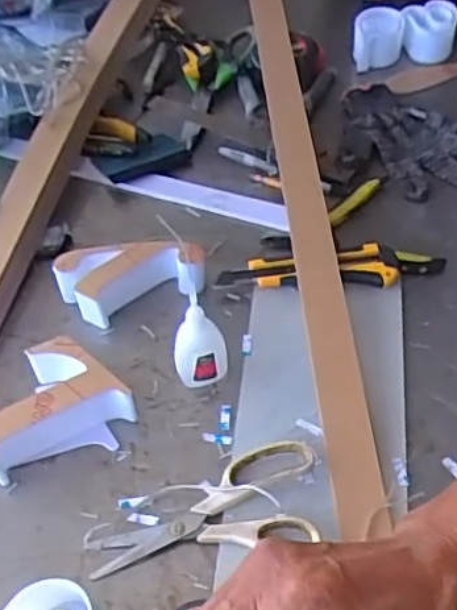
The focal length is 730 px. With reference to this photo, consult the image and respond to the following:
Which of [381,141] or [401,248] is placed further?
[381,141]

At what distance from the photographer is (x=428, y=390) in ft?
2.06

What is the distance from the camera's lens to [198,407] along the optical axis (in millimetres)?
625

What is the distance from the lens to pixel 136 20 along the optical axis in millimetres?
975

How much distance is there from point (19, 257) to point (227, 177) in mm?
238

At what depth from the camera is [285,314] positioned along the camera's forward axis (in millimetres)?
690

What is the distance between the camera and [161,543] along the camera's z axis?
0.53 meters

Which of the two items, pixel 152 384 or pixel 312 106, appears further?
pixel 312 106

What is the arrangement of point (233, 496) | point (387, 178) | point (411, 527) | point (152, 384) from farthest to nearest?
point (387, 178)
point (152, 384)
point (233, 496)
point (411, 527)

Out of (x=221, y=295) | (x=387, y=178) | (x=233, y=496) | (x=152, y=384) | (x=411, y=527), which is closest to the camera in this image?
(x=411, y=527)

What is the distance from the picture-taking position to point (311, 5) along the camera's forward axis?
1.10 m

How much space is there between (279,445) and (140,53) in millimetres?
590

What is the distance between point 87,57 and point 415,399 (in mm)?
549

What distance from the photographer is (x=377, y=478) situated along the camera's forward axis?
1.871 ft

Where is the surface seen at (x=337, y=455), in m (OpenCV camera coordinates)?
(0.088, 0.120, 0.582)

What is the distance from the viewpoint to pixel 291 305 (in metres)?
0.70

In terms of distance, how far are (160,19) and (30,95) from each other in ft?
0.76

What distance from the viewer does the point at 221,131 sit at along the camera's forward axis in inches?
33.92

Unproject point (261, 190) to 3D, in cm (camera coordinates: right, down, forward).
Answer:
(3.5, -11.9, 80.8)

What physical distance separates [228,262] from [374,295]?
149mm

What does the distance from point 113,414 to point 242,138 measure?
380 mm

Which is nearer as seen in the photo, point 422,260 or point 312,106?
point 422,260

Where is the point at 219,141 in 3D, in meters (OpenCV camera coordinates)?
(-0.011, -0.178, 0.850)
